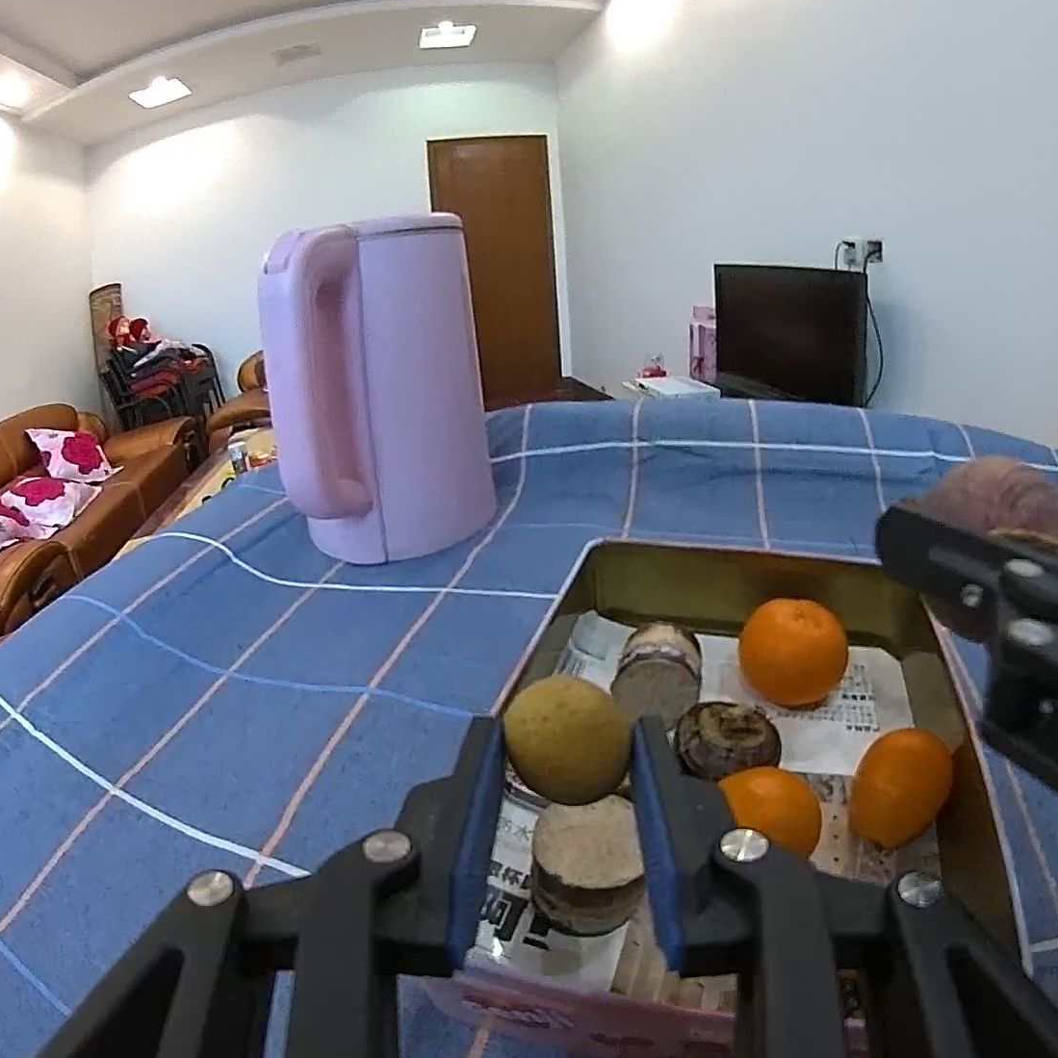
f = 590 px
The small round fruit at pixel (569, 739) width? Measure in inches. About 1.0 in
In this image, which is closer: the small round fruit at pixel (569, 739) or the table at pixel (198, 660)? The small round fruit
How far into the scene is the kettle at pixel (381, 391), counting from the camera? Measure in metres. About 0.313 m
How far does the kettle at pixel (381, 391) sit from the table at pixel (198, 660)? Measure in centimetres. About 18.1 cm
